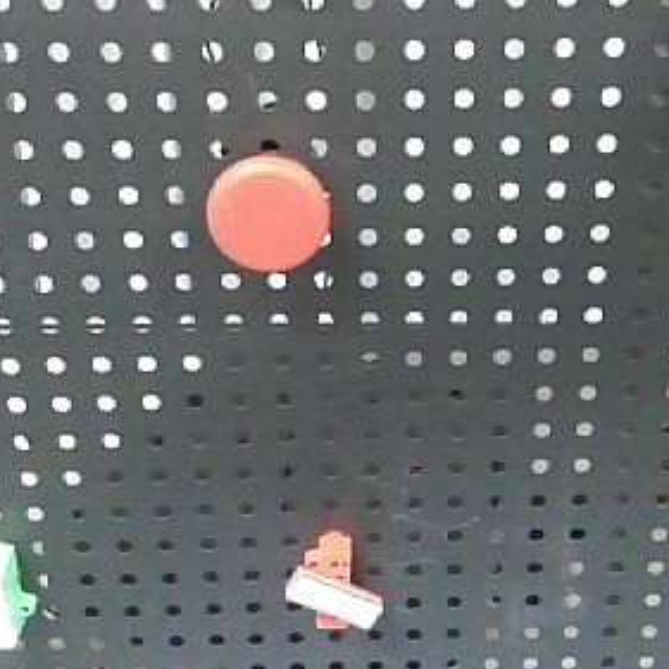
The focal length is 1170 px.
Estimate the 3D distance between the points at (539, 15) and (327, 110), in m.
0.07
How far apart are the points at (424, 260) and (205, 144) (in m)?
0.08
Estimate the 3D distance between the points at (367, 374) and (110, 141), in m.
0.12
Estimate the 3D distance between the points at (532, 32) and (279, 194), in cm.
9.4
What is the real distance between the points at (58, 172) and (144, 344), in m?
0.07
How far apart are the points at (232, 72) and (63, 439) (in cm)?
15.1
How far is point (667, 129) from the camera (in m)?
0.38
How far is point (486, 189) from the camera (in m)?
0.39
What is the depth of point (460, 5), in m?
0.36
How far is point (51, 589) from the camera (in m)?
0.46
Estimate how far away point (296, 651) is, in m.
0.47
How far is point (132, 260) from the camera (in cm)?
39.5
